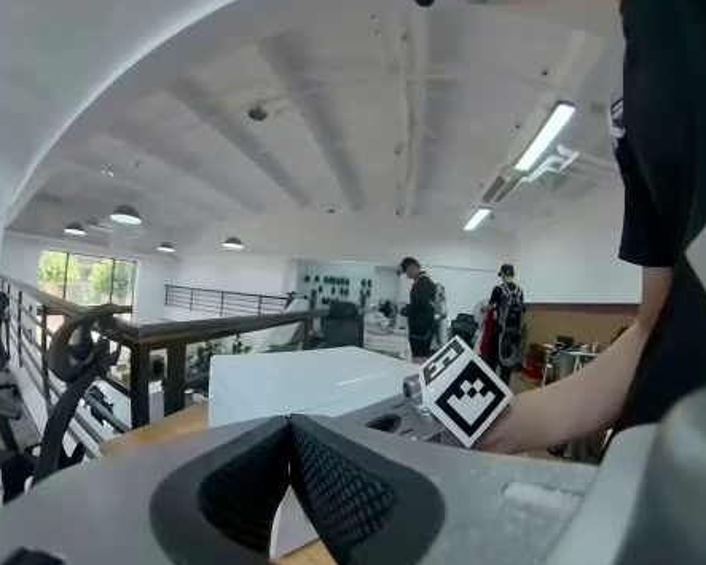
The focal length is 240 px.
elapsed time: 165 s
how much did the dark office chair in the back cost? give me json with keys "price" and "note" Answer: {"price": null, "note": "can't tell the price from a photo"}
Is it pixel (383, 358) or the point at (295, 379) that's closer to the camera? Answer in a sentence. Answer: Depth-wise, of pixel (383, 358) and the point at (295, 379), the nearer is the point at (295, 379).
Taking depth into account, what's the distance between pixel (453, 250) and the point at (295, 379), in meters? Tell me briefly. Answer: Pixel (453, 250) and the point at (295, 379) are 5.87m apart.
In this picture, how far from the camera is pixel (453, 250), in meters? Tell me briefly. Answer: Pixel (453, 250) lies at roughly 5.67m from the camera.
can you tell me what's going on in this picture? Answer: it's a wide-angle view of a bright white workshop-like room with railings and hanging lamps, where a couple of people in dark clothes and caps stand in the back and someone's arm is close by on the right, next to a black and white marker.
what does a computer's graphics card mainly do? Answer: renders images for the display
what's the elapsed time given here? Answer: 165 s
Find the distance between pixel (391, 277) and the camera. In meters, please. Answer in a sentence. Answer: Seen from the camera, pixel (391, 277) lies at a depth of 5.65m.
